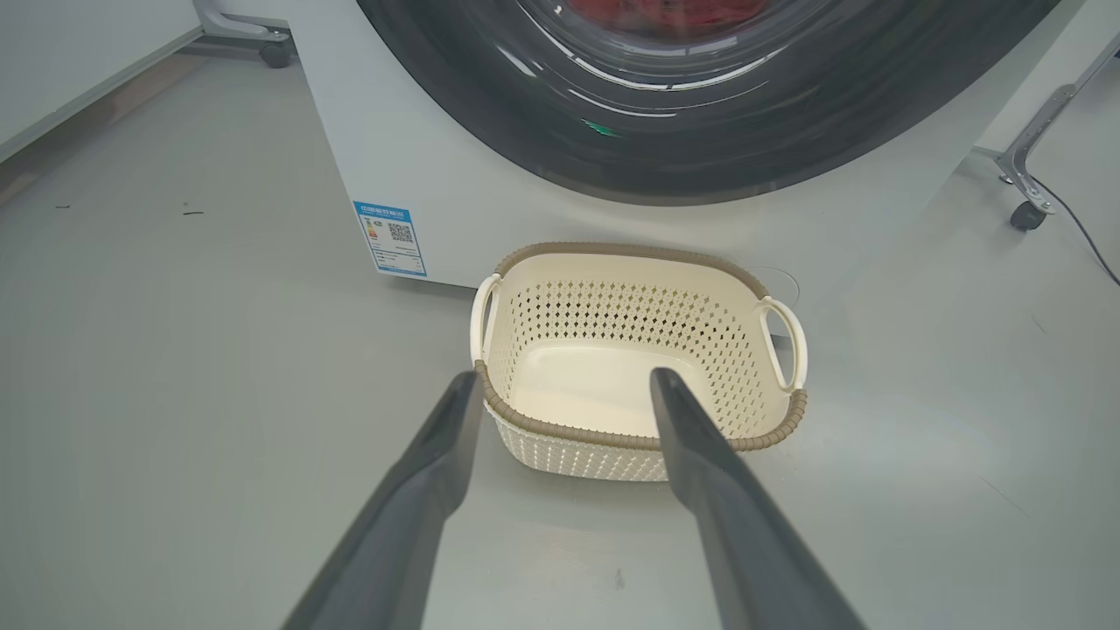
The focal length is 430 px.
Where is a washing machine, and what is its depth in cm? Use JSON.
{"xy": [740, 129], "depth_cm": 32.4}
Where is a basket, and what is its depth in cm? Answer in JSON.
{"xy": [608, 311], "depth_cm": 46.8}
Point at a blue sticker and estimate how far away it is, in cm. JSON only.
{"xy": [387, 221], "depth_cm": 45.8}
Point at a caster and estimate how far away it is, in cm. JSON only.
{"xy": [1028, 217], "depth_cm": 80.0}
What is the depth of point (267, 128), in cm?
64.4
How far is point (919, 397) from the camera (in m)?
0.59
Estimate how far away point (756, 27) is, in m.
0.31
